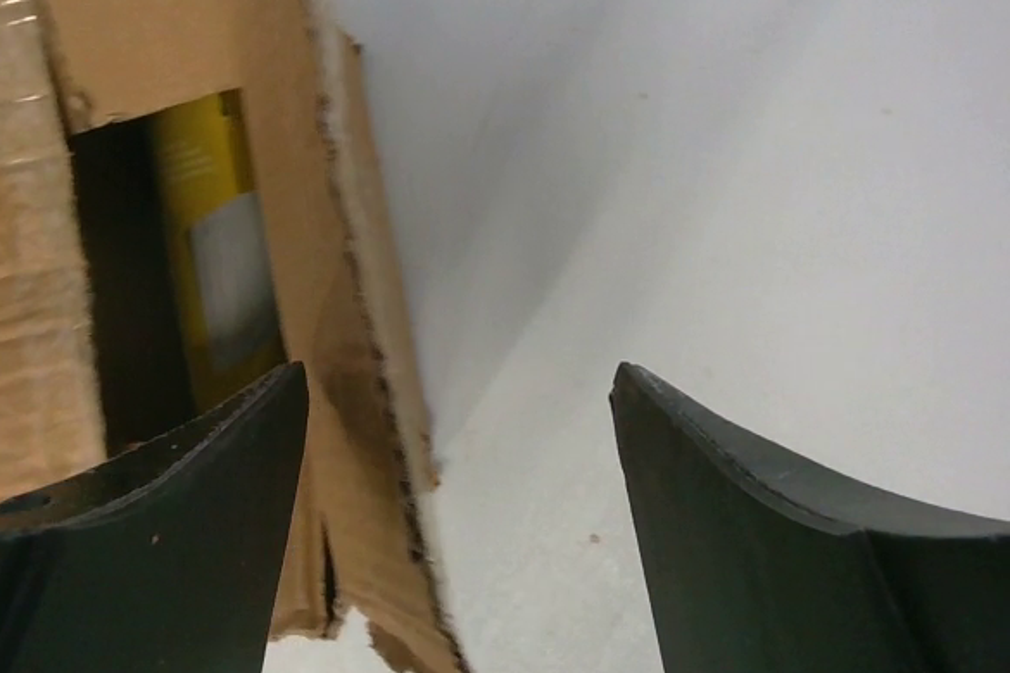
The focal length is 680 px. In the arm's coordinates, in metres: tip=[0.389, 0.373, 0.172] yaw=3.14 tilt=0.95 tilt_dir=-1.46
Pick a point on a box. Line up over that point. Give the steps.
Box: at (75, 21)
Spot straight below the gripper: (525, 333)
Gap right in the picture ~ -0.113 m
Gap up in the picture ~ 0.090 m
Picture right, in the arm's axes = (cos(yaw), sin(yaw)) = (cos(3.14), sin(3.14)) = (-1.000, 0.002)
Picture up, in the arm's axes = (-sin(yaw), cos(yaw)) = (-0.002, -1.000)
Move = gap right * picture right + gap up * picture up = -0.113 * (-1.000, 0.002) + 0.090 * (-0.002, -1.000) = (0.113, -0.090) m
New position = tip + move = (0.389, 0.373) + (0.113, -0.090) = (0.502, 0.283) m
Distance to move = sqrt(0.113**2 + (-0.090)**2) = 0.144 m
Lined up before the move (within 0.02 m)? 0.144 >= 0.02, so no
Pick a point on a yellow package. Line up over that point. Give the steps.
Yellow package: at (199, 137)
Spot straight below the gripper: (525, 333)
Gap right in the picture ~ -0.127 m
Gap up in the picture ~ 0.080 m
Picture right, in the arm's axes = (cos(yaw), sin(yaw)) = (cos(3.14), sin(3.14)) = (-1.000, 0.002)
Picture up, in the arm's axes = (-sin(yaw), cos(yaw)) = (-0.002, -1.000)
Move = gap right * picture right + gap up * picture up = -0.127 * (-1.000, 0.002) + 0.080 * (-0.002, -1.000) = (0.127, -0.080) m
New position = tip + move = (0.389, 0.373) + (0.127, -0.080) = (0.516, 0.293) m
Distance to move = sqrt(0.127**2 + (-0.080)**2) = 0.150 m
Lined up before the move (within 0.02 m)? 0.150 >= 0.02, so no
